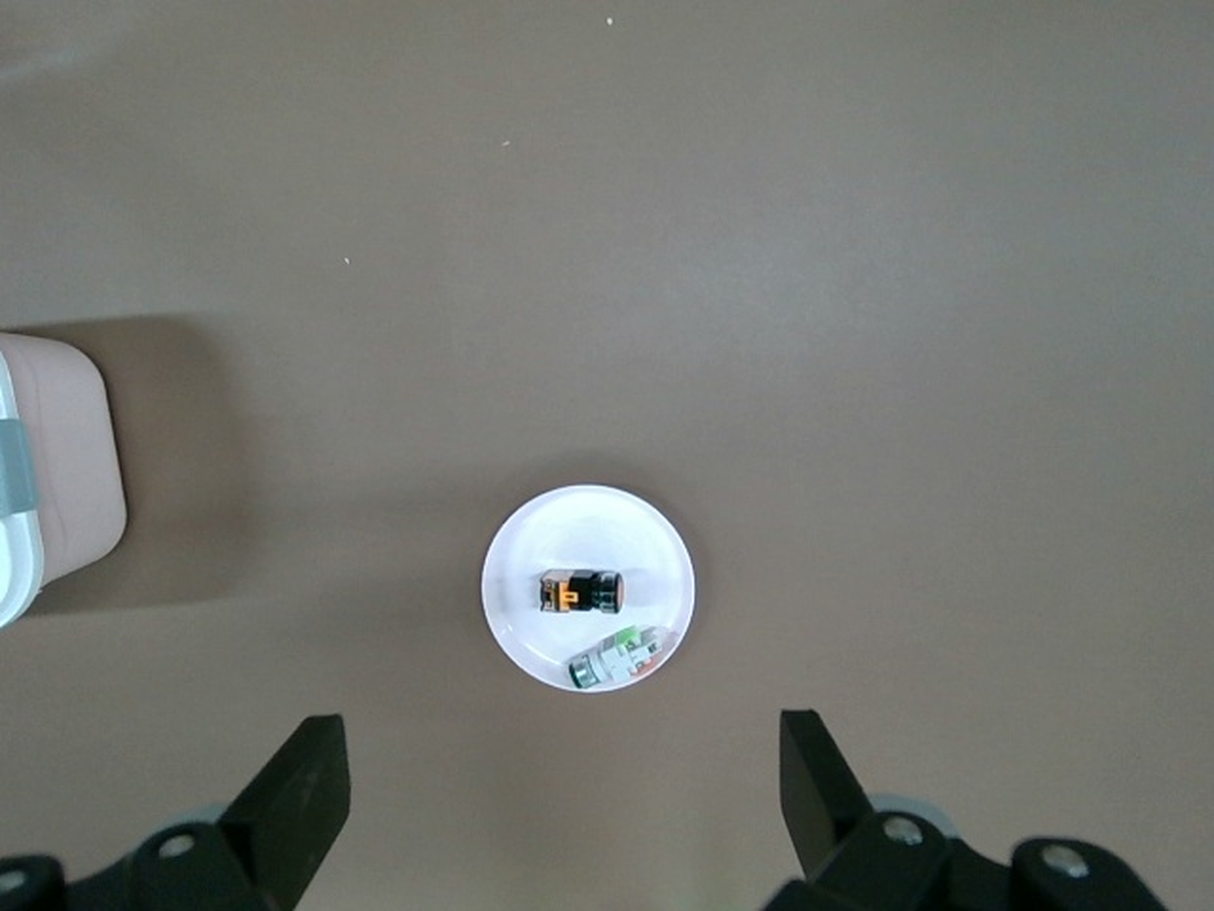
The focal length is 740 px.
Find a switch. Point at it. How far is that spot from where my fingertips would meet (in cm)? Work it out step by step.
Where the fingertips would meet: pixel (562, 725), depth ≈ 16.4 cm
Switch: pixel (581, 593), depth ≈ 61.7 cm
Forward = object depth − fingertip depth = 61.7 − 16.4 = 45.3 cm
Right of the fingertips ≈ -1.4 cm
Down from the fingertips ≈ 5.3 cm
Straight-line distance = √(forward² + right² + down²) = √(45.3² + (-1.4)² + 5.3²) = 45.6 cm
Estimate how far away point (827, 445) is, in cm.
62.9
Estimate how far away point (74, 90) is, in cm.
61.7
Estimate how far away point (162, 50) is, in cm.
61.1
